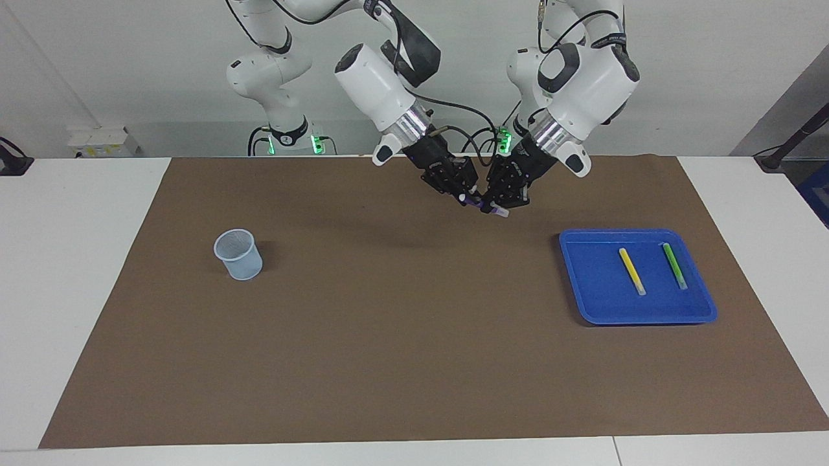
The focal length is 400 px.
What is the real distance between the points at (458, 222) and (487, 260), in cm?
14.0
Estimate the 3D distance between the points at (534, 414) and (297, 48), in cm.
109.5
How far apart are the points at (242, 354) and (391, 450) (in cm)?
38.5
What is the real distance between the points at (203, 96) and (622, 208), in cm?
173.1
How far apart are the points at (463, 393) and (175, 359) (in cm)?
62.8
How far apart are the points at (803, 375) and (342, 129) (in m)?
1.81
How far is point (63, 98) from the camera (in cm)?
170.7
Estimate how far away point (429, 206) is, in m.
1.13
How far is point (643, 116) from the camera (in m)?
1.96
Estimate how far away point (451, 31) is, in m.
1.57
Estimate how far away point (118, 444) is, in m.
0.77
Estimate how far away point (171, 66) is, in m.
1.63
